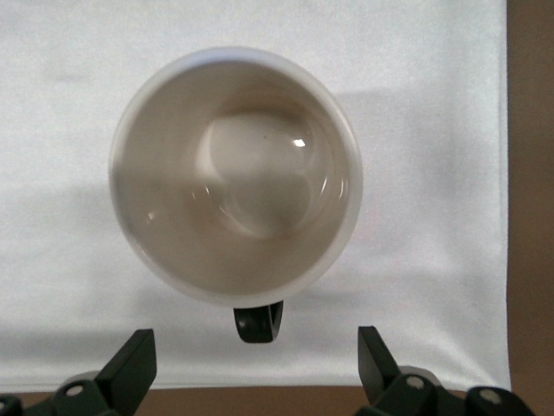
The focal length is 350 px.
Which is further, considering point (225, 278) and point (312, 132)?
point (312, 132)

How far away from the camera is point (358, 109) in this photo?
19.6 cm

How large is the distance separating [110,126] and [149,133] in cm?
9.1

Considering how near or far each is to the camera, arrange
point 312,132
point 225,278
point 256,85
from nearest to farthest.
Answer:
1. point 225,278
2. point 256,85
3. point 312,132

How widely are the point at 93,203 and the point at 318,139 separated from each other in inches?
5.89

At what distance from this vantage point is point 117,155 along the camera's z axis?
128 mm

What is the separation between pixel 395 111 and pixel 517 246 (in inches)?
4.31

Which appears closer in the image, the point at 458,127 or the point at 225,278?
the point at 225,278

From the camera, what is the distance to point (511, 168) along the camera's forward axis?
197 millimetres

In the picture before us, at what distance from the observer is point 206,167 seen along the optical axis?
8.13 inches

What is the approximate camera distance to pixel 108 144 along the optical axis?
0.216 m

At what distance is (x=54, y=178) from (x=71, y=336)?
107mm

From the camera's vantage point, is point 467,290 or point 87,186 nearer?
point 467,290

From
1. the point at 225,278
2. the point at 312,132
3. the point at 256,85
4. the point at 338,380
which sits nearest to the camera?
the point at 225,278

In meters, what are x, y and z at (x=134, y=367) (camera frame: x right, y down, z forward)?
(-0.053, 0.059, 0.128)

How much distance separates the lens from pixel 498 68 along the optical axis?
18.1cm

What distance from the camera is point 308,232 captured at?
0.198 meters

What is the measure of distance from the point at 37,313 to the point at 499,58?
12.81 inches

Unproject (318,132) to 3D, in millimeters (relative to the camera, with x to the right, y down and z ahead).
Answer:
(24, -43, 194)

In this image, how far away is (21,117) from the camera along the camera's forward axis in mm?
220

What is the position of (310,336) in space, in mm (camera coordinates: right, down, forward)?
(21, 80, 215)

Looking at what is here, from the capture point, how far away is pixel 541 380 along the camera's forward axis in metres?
0.214

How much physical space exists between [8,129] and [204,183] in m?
0.137
